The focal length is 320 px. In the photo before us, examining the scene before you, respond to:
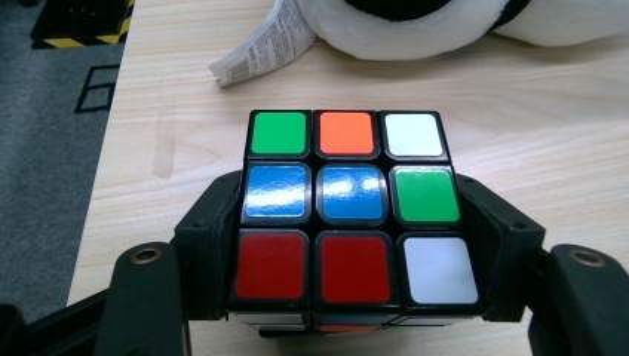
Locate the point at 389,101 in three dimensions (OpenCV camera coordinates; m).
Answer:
(0.042, -0.043, 0.179)

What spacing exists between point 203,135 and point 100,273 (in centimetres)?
7.7

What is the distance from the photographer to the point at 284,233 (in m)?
0.078

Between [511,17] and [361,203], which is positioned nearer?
[361,203]

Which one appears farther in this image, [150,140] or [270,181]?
[150,140]

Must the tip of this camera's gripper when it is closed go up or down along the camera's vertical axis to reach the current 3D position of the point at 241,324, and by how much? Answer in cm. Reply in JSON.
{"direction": "down", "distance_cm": 4.8}

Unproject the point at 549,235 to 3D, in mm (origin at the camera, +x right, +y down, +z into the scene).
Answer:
(104, 25, 141)

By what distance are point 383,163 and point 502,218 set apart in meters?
0.032

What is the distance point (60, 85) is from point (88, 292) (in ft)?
3.977

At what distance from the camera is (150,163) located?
6.24 inches

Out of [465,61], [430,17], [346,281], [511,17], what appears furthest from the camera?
[465,61]

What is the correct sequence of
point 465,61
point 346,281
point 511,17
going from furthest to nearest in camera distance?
point 465,61, point 511,17, point 346,281

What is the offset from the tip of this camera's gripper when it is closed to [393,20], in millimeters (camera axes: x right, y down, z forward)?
(26, -78, 30)

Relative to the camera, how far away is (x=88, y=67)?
42.15 inches

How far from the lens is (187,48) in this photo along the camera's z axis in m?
0.201

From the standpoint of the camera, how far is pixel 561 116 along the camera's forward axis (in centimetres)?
17.6

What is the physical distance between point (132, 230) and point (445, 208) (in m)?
0.129

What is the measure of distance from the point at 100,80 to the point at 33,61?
26.9 centimetres

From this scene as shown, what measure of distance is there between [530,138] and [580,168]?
0.026 m

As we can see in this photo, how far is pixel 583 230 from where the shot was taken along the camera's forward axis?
0.468ft

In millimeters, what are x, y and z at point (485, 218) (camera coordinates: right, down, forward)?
(39, 9, 73)

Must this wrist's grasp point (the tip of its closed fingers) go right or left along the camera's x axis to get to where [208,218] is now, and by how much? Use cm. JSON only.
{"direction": "left", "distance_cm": 3.3}

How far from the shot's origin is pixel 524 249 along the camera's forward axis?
2.64 inches

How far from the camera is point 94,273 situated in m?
0.132

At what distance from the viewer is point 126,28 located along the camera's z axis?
114.8 cm

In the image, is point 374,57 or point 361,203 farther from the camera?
point 374,57

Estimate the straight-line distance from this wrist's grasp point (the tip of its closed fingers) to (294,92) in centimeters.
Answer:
9.1
